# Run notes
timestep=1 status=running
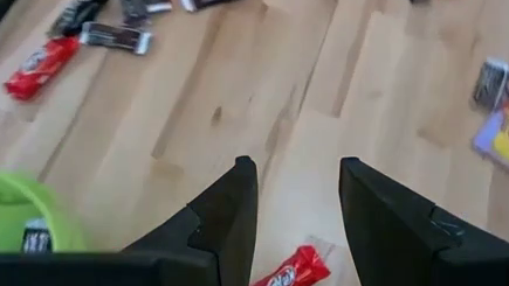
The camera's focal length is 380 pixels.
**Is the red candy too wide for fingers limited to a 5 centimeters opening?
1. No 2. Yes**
1.

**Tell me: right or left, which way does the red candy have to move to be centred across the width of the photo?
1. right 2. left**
1.

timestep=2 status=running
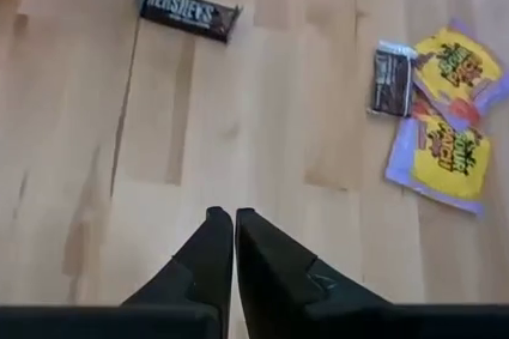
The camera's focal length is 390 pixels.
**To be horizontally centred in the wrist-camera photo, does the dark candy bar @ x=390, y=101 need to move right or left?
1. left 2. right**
1.

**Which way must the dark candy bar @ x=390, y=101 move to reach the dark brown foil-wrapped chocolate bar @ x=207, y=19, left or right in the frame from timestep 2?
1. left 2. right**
1.

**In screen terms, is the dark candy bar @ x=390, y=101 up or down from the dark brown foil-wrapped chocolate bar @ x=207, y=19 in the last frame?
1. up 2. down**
2.

